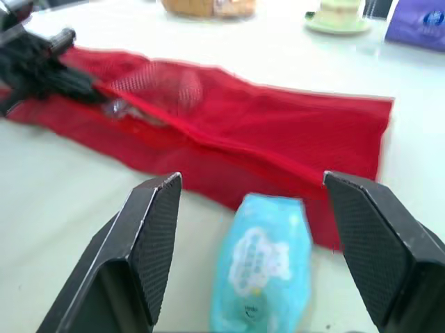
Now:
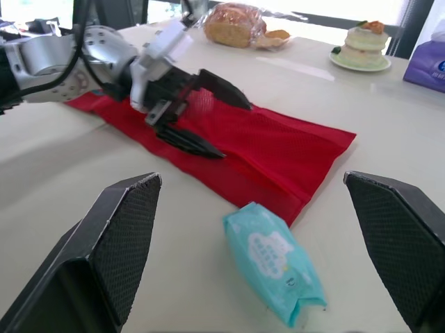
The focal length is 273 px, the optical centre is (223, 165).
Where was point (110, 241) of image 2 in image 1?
on the gripper
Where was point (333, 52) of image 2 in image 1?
[307, 16]
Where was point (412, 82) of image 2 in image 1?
[397, 41]
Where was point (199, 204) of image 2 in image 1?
hidden
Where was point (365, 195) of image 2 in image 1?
on the gripper
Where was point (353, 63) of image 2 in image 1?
[330, 25]
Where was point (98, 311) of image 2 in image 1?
on the gripper
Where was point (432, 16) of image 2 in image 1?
out of view
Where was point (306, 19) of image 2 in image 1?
out of view
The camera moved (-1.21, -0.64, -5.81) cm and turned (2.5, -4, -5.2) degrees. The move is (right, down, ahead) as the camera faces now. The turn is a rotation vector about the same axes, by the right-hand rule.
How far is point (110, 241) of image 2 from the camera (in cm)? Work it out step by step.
Same point in image 1: it moves with the camera, so can't triangulate
Depth: about 6.3 cm
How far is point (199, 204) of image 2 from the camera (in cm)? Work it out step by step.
Same point in image 1: hidden, so can't triangulate
Depth: about 27.0 cm
